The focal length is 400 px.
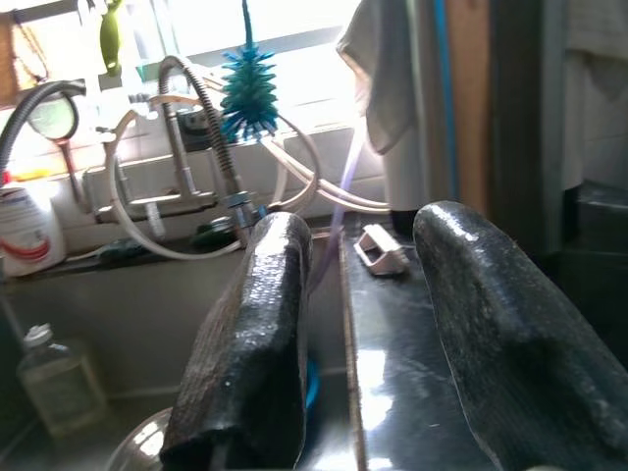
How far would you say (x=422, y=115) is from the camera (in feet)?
1.027

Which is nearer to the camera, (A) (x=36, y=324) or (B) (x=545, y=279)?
(B) (x=545, y=279)

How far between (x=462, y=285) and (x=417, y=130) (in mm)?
280

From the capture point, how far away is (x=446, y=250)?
0.254 feet

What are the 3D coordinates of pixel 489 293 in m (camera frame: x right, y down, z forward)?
(0.028, 0.010, 0.062)

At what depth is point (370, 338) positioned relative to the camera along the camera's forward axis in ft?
0.867

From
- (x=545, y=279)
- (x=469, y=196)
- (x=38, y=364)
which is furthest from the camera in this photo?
(x=38, y=364)

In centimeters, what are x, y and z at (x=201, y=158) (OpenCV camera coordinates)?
(-15.5, -10.4, 55.1)

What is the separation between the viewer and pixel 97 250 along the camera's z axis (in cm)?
60.4

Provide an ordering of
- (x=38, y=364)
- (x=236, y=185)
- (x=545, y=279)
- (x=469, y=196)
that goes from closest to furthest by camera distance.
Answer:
(x=545, y=279) < (x=469, y=196) < (x=236, y=185) < (x=38, y=364)

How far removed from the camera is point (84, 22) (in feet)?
1.581

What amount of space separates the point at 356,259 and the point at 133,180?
0.369 meters

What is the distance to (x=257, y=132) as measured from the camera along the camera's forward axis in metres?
0.373

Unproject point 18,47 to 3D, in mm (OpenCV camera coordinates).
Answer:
(-413, -261, 549)

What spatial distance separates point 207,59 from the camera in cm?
52.3

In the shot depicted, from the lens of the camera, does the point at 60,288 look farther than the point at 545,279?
Yes

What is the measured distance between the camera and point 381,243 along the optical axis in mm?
365

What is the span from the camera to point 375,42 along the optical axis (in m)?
0.375

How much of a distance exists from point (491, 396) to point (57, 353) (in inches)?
25.02

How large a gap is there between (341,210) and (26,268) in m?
0.467

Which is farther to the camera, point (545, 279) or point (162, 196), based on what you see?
point (162, 196)

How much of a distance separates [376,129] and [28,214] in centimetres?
51.0

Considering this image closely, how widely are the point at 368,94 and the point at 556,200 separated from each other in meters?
0.195
